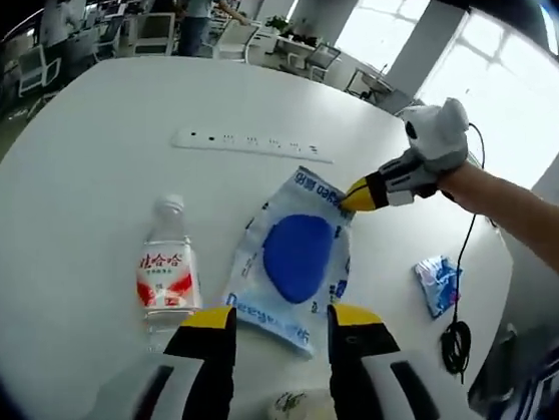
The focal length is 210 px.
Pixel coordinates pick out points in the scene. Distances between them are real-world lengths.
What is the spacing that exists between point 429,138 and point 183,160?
31.4 centimetres

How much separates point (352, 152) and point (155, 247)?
45.1cm

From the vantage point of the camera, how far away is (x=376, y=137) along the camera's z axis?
0.613 m

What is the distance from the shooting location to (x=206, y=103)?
0.394 m

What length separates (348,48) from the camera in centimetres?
292.1

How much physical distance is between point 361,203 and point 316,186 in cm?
6.4

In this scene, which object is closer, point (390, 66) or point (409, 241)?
point (409, 241)

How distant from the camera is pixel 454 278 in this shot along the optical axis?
0.953ft

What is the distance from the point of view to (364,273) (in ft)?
0.859

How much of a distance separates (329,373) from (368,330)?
0.144 metres

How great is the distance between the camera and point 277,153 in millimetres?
356

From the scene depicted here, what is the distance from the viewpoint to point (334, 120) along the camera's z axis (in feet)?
1.836

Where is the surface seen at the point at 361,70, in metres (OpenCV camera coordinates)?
(1.093, -1.889, 2.250)

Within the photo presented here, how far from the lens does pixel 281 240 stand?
0.761 feet

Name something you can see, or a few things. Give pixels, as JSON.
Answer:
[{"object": "water bottle", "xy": [166, 276]}]

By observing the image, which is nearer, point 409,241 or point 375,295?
point 375,295

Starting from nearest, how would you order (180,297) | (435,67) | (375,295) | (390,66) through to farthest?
(180,297) < (375,295) < (435,67) < (390,66)

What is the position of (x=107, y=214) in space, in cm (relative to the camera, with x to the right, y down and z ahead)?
(-20.0, 0.3, 18.6)
